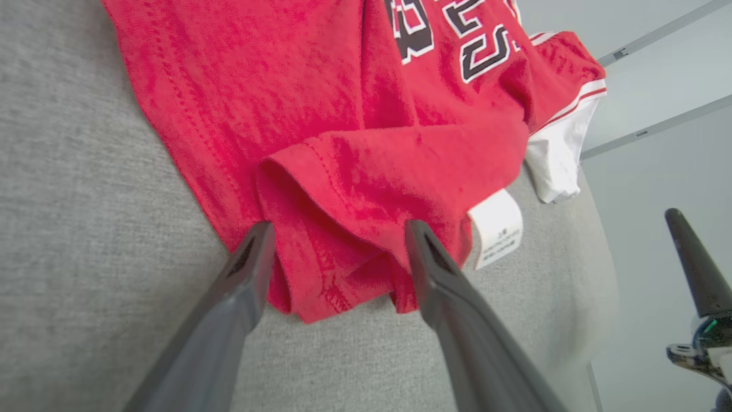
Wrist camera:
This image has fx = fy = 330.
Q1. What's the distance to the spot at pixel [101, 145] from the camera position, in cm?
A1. 8.4 cm

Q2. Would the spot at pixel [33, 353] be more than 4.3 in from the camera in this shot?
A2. nope

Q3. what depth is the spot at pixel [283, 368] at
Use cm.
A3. 11.1 cm

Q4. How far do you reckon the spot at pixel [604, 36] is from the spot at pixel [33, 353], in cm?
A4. 133.5 cm

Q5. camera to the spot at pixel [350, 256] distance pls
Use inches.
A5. 4.5 in

